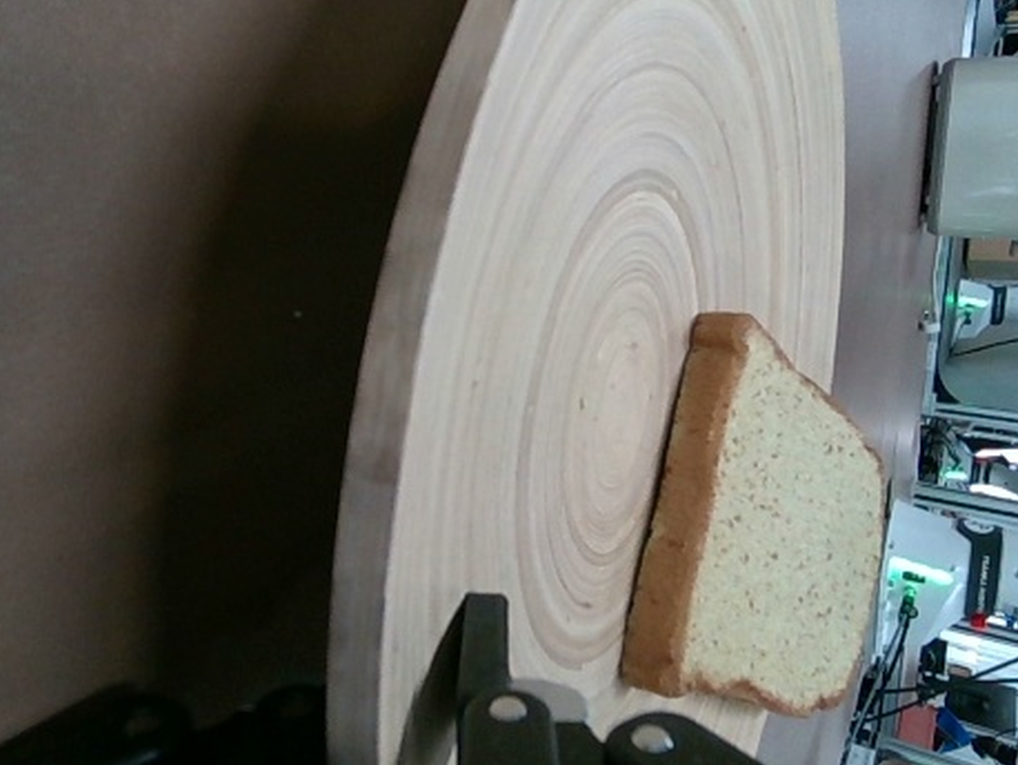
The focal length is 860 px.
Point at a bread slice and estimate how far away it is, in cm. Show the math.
Pixel: (756, 590)
Edges: (733, 693), (803, 377)
Size in the image = sqrt((803 - 733)^2 + (693 - 377)^2) = 324 px
Actual size ≈ 10.0 cm
Distance = focal length * actual size / size in the image = 860 * 10.0 / 324 = 26.5 cm
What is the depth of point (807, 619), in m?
0.29
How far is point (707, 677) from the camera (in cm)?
24.6
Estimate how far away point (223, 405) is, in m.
0.12
